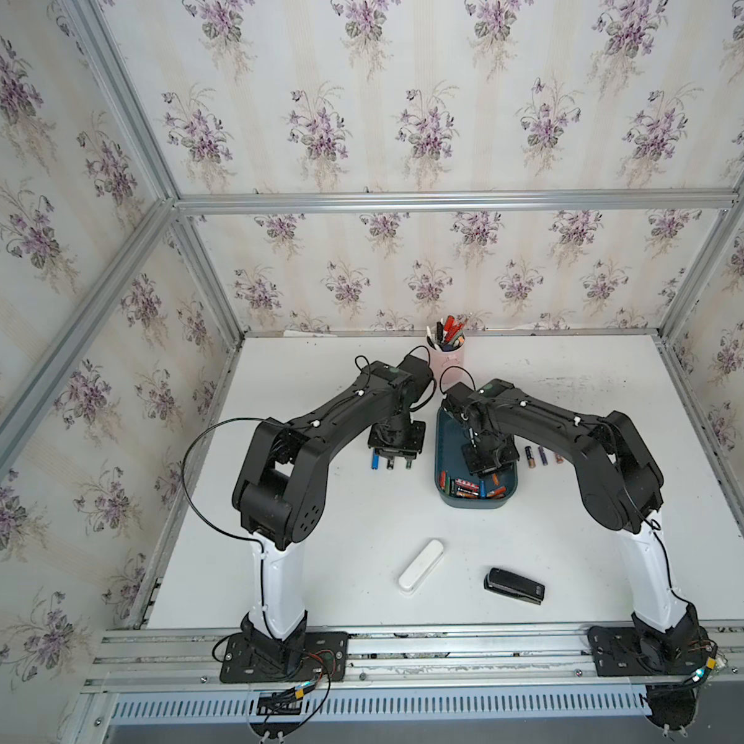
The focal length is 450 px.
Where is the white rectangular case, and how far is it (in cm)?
(411, 577), 79.6 cm
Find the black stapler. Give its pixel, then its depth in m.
(497, 580), 0.791 m
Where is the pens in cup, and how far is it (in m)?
(448, 336), 1.086 m
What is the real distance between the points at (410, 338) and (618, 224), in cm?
58.7
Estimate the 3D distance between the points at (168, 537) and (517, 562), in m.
0.708
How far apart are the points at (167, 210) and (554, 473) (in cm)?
96.5
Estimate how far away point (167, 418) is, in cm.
97.1
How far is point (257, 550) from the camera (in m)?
0.561
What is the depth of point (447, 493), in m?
0.927
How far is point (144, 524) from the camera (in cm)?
88.3
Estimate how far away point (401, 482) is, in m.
0.972
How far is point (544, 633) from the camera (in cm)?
77.8
